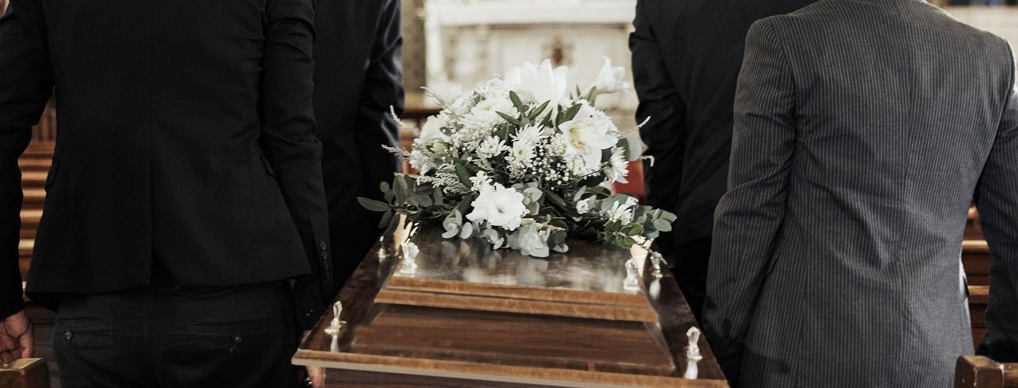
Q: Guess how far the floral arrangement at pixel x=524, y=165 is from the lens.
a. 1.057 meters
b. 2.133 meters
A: b. 2.133 meters
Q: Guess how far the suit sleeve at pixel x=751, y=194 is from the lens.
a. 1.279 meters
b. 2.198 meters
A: b. 2.198 meters
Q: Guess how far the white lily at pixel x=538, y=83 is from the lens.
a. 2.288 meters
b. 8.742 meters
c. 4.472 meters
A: a. 2.288 meters
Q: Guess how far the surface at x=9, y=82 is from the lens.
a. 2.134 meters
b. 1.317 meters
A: a. 2.134 meters
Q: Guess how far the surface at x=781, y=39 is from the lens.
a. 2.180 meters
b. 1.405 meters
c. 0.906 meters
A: a. 2.180 meters
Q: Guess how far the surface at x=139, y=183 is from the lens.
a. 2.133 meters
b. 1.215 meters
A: a. 2.133 meters
